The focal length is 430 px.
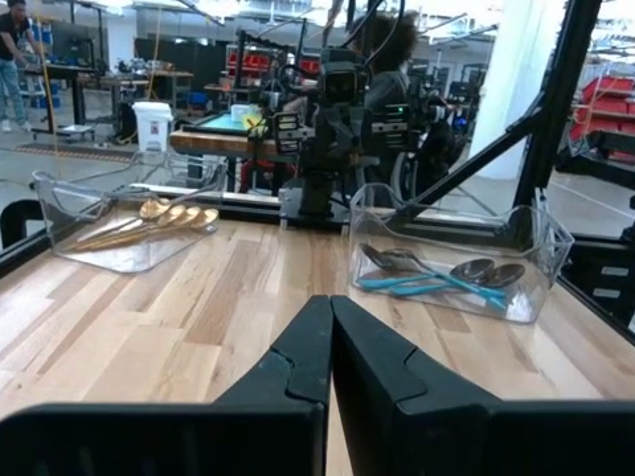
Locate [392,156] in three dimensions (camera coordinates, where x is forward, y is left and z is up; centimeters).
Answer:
(61.0, -10.4, 11.4)

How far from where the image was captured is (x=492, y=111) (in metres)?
4.736

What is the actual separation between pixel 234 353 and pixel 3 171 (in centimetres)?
428.4

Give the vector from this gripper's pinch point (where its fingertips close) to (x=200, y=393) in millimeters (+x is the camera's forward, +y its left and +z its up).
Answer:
(236, 100, -108)

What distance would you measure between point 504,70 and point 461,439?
5273 mm

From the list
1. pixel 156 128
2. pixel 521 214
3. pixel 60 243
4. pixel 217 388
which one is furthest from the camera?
pixel 156 128

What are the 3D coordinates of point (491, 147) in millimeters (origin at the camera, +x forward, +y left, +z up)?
(723, -286, 149)

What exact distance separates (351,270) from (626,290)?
53.8 centimetres

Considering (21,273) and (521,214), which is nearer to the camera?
(21,273)

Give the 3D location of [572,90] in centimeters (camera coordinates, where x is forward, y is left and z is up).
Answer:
(68.9, -39.7, 23.0)

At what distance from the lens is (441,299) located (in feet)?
1.828

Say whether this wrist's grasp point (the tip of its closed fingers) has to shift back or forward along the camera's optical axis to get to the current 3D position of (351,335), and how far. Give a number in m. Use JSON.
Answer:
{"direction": "back", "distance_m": 0.028}

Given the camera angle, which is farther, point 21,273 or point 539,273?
point 539,273

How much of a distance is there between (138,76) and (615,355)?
17.829ft

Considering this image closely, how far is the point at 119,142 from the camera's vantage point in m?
4.916

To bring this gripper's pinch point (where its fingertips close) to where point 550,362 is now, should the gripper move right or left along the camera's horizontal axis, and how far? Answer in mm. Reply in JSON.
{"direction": "right", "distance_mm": 234}

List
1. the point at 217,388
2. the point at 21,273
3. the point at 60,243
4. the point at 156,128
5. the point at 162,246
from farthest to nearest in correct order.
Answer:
the point at 156,128
the point at 162,246
the point at 60,243
the point at 21,273
the point at 217,388

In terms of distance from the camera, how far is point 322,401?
2.30 inches

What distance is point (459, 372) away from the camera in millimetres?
415

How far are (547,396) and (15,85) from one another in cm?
564.9

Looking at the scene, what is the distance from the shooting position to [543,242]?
69.5 centimetres

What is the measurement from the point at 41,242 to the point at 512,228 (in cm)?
73.9

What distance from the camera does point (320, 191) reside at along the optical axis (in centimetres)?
75.1

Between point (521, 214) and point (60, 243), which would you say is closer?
point (60, 243)

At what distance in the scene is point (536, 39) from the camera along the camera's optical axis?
14.646 feet

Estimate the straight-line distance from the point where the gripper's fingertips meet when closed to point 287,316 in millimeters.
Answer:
375

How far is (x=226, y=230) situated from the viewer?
0.706m
